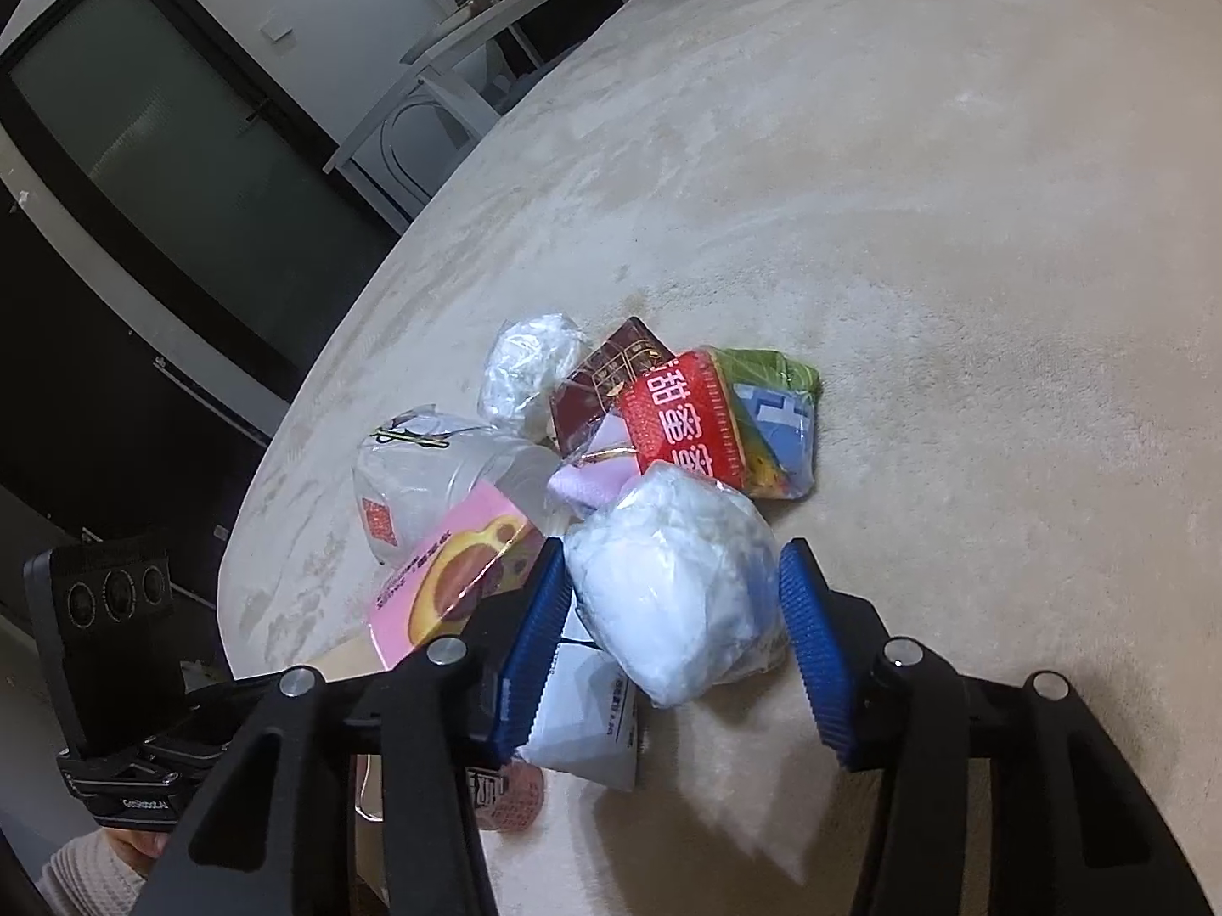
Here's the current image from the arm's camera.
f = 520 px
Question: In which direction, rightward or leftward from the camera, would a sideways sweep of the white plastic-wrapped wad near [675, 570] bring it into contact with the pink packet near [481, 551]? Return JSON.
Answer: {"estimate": "leftward"}

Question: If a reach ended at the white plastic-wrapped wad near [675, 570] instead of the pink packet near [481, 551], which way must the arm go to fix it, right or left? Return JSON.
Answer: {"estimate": "left"}

